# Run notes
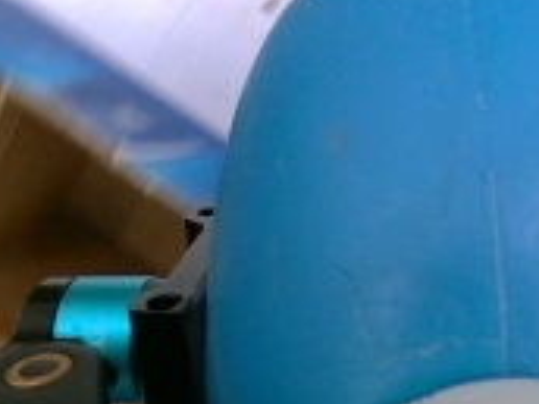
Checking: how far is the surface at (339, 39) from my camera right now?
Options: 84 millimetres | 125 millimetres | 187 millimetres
84 millimetres

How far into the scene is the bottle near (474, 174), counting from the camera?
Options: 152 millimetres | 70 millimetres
70 millimetres

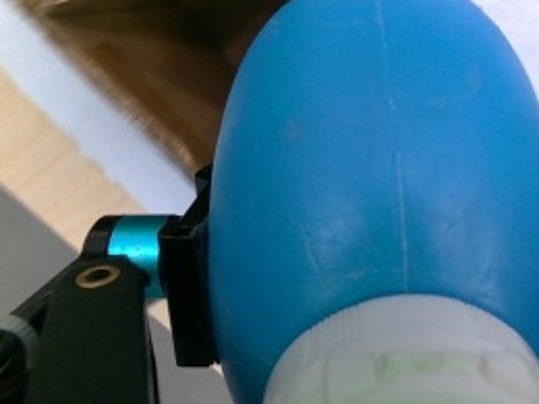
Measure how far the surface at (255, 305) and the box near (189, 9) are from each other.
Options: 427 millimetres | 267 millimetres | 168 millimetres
267 millimetres

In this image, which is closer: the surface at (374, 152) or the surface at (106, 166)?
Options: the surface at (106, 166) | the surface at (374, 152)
the surface at (374, 152)

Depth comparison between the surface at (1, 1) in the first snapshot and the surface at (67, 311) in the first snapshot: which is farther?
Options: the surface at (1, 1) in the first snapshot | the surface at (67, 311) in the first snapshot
the surface at (1, 1) in the first snapshot

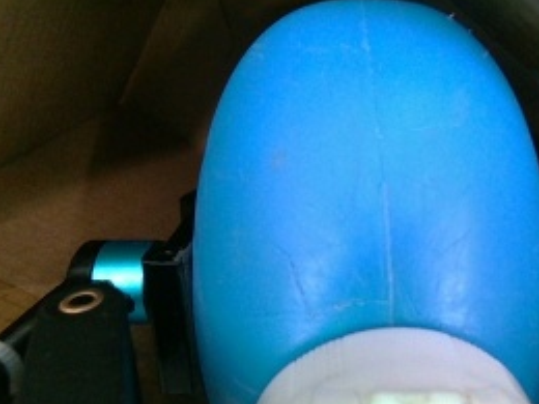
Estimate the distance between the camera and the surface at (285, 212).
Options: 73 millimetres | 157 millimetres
73 millimetres

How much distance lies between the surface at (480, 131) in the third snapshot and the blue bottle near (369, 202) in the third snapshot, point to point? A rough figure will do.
23 millimetres.

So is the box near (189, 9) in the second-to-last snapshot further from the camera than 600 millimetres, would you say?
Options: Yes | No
No

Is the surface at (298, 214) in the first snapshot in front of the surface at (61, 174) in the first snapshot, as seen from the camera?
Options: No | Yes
Yes

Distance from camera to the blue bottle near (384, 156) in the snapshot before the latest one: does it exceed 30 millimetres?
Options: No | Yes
Yes

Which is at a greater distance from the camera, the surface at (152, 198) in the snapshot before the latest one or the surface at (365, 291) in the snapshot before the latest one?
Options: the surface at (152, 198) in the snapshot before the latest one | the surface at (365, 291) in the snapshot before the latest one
the surface at (152, 198) in the snapshot before the latest one

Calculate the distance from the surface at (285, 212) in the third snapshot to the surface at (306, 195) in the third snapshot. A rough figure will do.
4 millimetres.

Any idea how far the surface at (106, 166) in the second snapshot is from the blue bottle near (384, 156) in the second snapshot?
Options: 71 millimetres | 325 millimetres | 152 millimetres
325 millimetres

